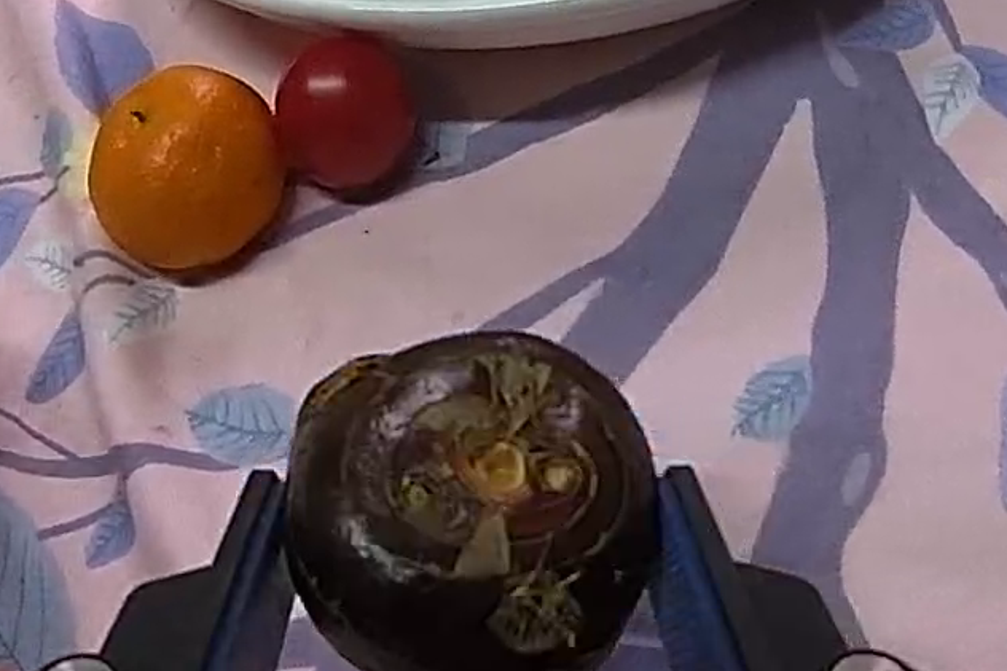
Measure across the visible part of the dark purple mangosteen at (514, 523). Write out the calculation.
Physical size ~ 4.3 cm
Edge pixels: (287, 523), (658, 523)
Size in pixels = 658 - 287 = 371 px
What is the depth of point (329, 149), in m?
0.203
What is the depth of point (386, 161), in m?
0.208
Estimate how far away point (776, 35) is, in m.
0.213
